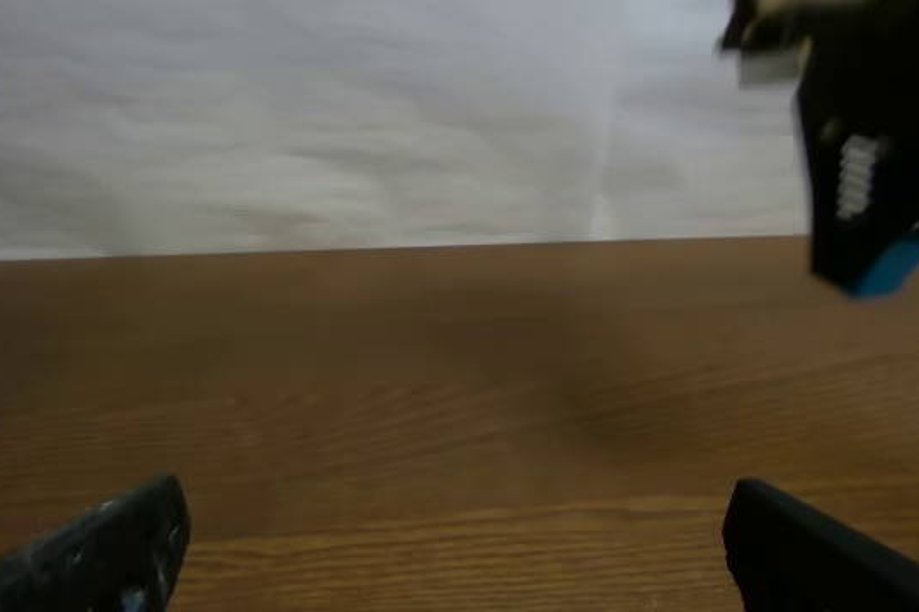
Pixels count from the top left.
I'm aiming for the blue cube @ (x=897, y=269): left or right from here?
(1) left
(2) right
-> (2)
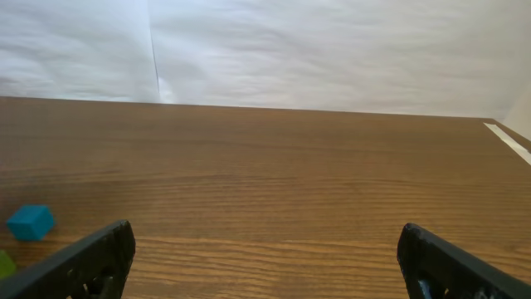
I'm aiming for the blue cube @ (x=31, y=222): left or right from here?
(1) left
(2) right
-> (1)
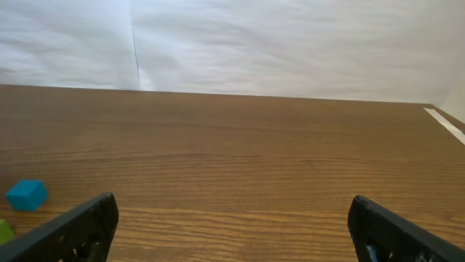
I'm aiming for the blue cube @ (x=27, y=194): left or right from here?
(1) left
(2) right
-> (1)
